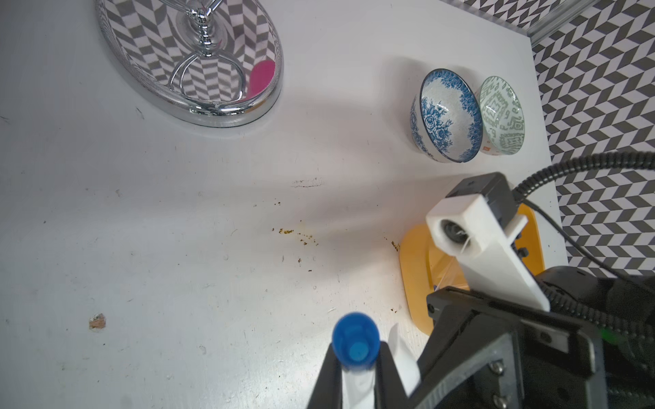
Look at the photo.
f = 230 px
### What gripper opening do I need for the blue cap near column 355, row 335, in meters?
0.017 m.

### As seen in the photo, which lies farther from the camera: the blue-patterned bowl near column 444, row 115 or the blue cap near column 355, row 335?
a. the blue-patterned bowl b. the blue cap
a

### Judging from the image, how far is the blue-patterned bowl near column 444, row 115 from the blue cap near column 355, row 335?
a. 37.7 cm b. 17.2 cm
a

